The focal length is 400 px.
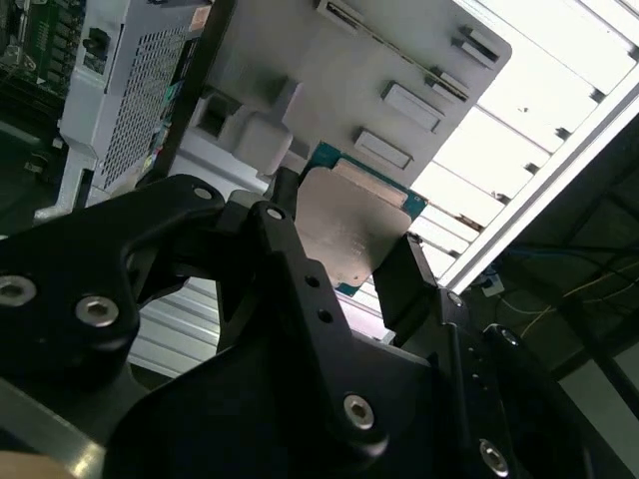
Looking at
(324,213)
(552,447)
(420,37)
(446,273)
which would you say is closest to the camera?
(552,447)

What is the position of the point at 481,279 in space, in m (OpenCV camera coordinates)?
(0.593, 0.154, 1.427)

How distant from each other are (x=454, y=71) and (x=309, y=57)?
12.5cm

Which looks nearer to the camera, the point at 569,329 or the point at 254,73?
the point at 254,73

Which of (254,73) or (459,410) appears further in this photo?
(254,73)

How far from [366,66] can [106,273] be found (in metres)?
0.32

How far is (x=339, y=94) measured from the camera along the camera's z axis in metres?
0.35

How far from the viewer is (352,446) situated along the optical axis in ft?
0.18

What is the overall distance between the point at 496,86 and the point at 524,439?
333 mm

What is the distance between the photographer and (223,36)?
1.064 feet

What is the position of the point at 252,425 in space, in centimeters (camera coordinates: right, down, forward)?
(-1.0, 2.9, 6.1)

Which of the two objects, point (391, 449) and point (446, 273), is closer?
point (391, 449)

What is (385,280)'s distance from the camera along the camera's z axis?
14.6 centimetres

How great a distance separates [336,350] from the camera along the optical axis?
0.230 ft

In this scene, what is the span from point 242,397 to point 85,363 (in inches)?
0.93

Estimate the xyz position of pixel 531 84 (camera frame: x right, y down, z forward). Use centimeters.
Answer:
(19.0, -13.6, 34.8)

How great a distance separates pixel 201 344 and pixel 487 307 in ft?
4.26

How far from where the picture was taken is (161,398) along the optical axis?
58 millimetres

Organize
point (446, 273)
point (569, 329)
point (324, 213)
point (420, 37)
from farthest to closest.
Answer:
1. point (569, 329)
2. point (446, 273)
3. point (420, 37)
4. point (324, 213)

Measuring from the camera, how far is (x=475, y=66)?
0.33 meters

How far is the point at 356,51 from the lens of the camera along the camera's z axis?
0.33 metres

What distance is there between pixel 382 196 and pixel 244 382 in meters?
0.09

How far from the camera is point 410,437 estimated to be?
70mm
